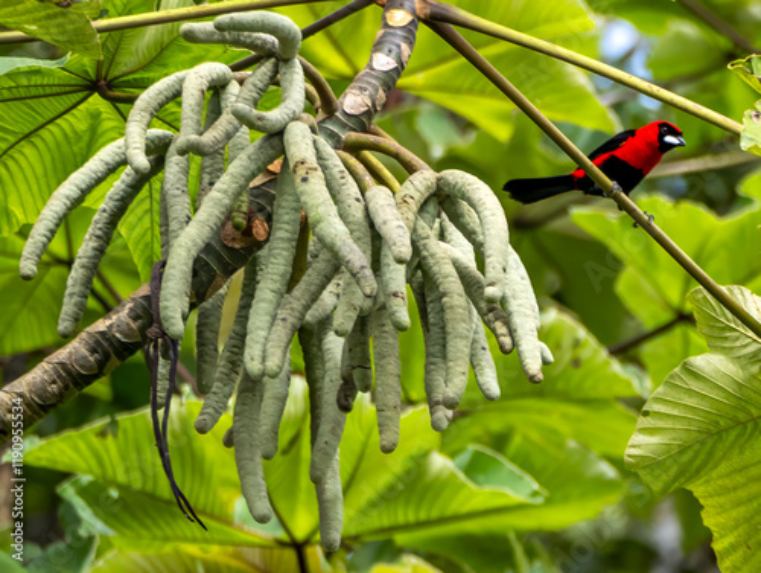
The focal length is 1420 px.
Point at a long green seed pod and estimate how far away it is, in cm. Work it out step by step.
Location: (274, 272)
Edges: (251, 377), (289, 165)
Size in the image = √((289 - 251)² + (377 - 165)²) = 215 px
True size ≈ 16.6 cm
Depth = focal length · true size / size in the image = 1420 · 16.6 / 215 = 109.6 cm
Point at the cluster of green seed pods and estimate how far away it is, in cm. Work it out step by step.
Location: (332, 278)
Edges: (127, 122), (496, 396)
Size in the image = √((496 - 127)² + (396 - 122)²) = 460 px
True size ≈ 36.8 cm
Depth = focal length · true size / size in the image = 1420 · 36.8 / 460 = 113.6 cm
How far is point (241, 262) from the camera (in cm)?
121.1
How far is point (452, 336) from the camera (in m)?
1.105
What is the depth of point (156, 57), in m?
1.512
